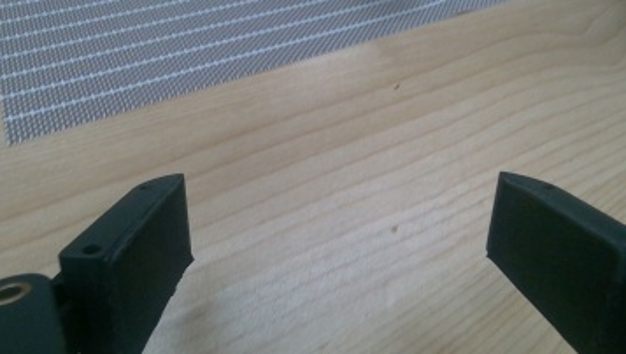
1. depth from camera for the surface at <167, 116>
Reply in plain English.
Roughly 15.4 cm.
2. Say the depth of the surface at <563, 232>. Reply in plain English.
I'd estimate 7.6 cm.
3. What's the camera's distance to the surface at <567, 21>? Reply in plain English.
I'd estimate 21.8 cm.
4. How far is the surface at <544, 65> from me, looking through this camera? Reply in plain English.
The depth is 19.6 cm.
